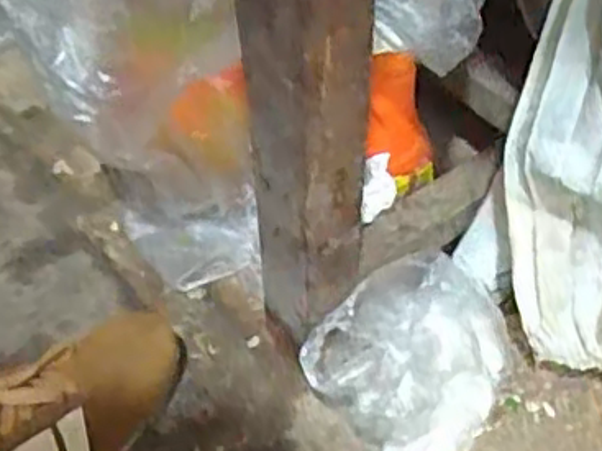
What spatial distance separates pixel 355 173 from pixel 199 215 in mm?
281

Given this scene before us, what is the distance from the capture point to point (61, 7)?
584 millimetres

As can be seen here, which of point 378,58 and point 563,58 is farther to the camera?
point 378,58

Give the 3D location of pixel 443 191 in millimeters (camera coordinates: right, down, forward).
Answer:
(107, -26, 698)

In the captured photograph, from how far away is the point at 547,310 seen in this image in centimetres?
65.1

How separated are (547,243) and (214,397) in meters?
0.28

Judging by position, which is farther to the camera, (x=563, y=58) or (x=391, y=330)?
(x=391, y=330)

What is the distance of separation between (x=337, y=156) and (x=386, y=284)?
0.494 ft

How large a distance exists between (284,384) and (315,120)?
0.951ft

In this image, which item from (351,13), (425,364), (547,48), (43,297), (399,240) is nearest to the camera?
(351,13)

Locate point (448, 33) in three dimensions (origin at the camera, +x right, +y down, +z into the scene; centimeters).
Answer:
(8.6, -11.2, 54.8)

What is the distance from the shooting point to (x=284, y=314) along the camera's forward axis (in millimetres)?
686

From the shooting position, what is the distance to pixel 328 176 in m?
0.55

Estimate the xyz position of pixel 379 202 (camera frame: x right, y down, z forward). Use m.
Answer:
(0.057, -0.017, 0.680)

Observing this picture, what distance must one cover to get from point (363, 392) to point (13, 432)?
23.9cm

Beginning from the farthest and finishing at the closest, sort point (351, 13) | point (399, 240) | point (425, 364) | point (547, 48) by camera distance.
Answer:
point (399, 240) → point (425, 364) → point (547, 48) → point (351, 13)

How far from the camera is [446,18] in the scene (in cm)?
54.4

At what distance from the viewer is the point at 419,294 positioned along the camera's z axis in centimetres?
64.1

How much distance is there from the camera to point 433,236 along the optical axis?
69.9 cm

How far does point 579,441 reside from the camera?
701 mm

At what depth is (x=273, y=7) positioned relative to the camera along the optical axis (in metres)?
0.47

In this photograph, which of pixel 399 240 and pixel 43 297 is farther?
pixel 43 297

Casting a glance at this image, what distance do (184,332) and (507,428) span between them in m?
0.27
